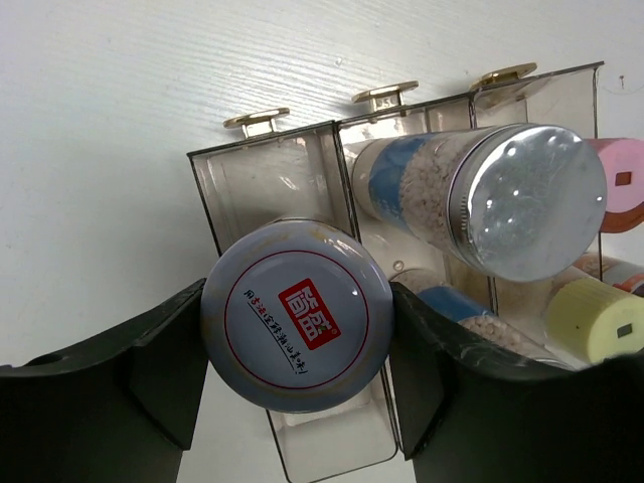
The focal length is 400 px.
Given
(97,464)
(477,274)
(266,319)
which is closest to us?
(97,464)

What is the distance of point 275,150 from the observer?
0.268 metres

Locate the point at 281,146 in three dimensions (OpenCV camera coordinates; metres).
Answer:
(-0.023, -0.067, 0.268)

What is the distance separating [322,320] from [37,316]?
246 mm

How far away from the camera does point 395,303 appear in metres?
0.125

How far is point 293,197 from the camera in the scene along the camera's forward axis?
0.277 meters

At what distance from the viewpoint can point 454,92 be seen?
0.280 m

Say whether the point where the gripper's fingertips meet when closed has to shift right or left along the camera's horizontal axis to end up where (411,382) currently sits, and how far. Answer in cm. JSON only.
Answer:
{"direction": "right", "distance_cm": 3.2}

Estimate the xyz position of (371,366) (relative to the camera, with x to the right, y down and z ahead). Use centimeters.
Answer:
(1.8, 3.8, 12.3)

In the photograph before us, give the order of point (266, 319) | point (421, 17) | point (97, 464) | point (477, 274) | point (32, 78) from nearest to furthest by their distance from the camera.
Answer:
point (97, 464)
point (266, 319)
point (32, 78)
point (421, 17)
point (477, 274)

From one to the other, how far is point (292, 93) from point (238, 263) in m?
0.180

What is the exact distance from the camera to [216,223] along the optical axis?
0.898 ft

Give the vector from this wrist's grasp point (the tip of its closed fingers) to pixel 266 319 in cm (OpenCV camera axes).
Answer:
(-0.9, 0.6, -2.9)

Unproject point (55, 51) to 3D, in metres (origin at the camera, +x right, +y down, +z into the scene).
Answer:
(-0.157, -0.118, 0.238)

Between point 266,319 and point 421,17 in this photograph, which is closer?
point 266,319

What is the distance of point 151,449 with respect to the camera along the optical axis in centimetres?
9.0

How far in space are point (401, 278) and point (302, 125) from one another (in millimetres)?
131

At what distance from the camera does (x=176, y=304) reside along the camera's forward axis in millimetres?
115

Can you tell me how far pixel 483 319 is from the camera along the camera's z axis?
0.720 ft

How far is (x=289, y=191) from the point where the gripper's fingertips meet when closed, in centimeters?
13.8

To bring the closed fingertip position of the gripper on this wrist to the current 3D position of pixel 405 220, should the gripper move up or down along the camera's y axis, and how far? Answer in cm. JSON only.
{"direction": "up", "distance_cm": 2.9}

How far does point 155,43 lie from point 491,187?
8.71 inches

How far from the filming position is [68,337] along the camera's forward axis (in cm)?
27.6

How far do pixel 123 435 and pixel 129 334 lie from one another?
0.023 meters

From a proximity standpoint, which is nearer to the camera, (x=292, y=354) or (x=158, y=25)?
(x=292, y=354)

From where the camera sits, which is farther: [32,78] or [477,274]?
[477,274]

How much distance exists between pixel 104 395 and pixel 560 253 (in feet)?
0.495
